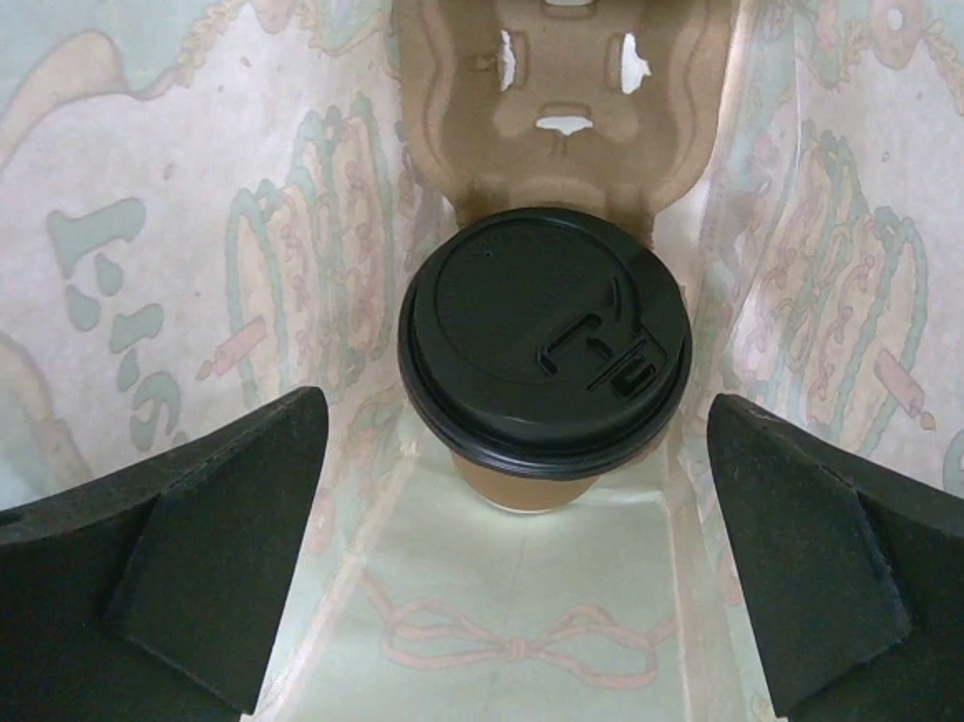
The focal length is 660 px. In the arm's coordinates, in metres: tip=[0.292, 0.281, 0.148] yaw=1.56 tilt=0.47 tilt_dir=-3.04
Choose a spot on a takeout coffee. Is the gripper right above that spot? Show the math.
Takeout coffee: at (545, 339)
Spot straight below the gripper: (522, 353)
Error right in the image ≈ 0.006 m
Error up in the image ≈ 0.002 m
Image right, in the arm's axes = (cos(yaw), sin(yaw)) = (cos(1.56), sin(1.56)) = (0.011, 1.000)
Image up, in the arm's axes = (-sin(yaw), cos(yaw)) = (-1.000, 0.011)
Move = error right × image right + error up × image up = 0.006 × (0.011, 1.000) + 0.002 × (-1.000, 0.011) = (-0.002, 0.006) m
Target = tip + move = (0.292, 0.281) + (-0.002, 0.006) = (0.290, 0.287) m
Distance to move = √((-0.002)² + 0.006²) = 0.006 m
Lined up (within 0.02 m)? 0.006 < 0.02, so yes
